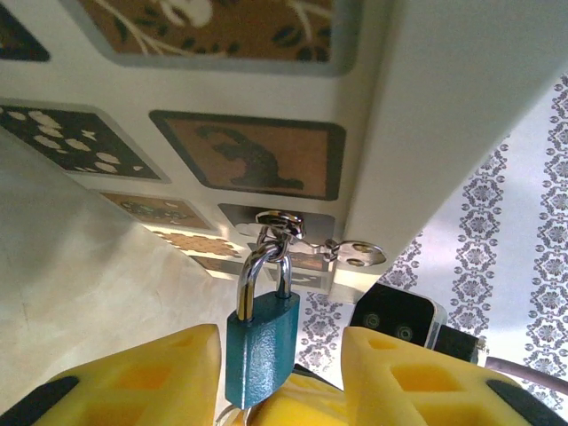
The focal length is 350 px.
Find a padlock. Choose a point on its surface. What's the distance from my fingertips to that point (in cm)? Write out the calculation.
Where the fingertips would meet: pixel (281, 343), depth: about 9.4 cm
Padlock: pixel (261, 335), depth: about 8.6 cm
Ahead = object depth - fingertip depth = 8.6 - 9.4 = -0.8 cm
Right of the fingertips: about -0.5 cm
Down from the fingertips: about -0.5 cm
Straight-line distance = sqrt(ahead^2 + right^2 + down^2) = sqrt((-0.8)^2 + (-0.5)^2 + (-0.5)^2) = 1.1 cm
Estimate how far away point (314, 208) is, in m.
0.07
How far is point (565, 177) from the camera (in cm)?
62.7
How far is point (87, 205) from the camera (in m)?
0.10
